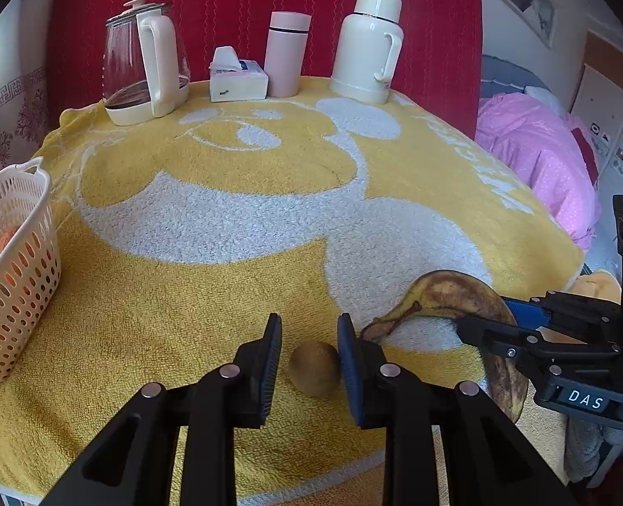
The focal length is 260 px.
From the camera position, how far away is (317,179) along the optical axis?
23.5cm

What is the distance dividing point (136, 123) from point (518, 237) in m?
0.54

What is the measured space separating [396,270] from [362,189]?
0.09 meters

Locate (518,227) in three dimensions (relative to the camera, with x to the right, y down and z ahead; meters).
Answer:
(0.256, -0.032, 0.248)

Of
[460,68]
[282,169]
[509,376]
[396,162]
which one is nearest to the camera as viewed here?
[509,376]

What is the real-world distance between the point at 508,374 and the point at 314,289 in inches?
5.38

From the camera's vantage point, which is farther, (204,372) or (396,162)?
(396,162)

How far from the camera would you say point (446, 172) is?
11.58 inches

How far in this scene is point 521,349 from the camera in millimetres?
95

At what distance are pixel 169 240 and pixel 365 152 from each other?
0.757ft

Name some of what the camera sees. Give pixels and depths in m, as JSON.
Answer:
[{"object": "yellow towel", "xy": [234, 165], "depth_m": 0.234}]

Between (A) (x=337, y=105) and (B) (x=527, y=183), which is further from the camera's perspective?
(B) (x=527, y=183)

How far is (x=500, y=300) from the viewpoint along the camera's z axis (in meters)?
0.13

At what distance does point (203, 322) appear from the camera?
133 mm

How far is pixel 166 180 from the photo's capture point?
209mm

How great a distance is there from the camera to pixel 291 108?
13.29 inches

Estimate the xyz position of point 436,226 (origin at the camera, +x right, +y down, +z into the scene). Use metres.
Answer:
(0.114, -0.024, 0.219)

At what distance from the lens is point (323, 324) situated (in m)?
0.14
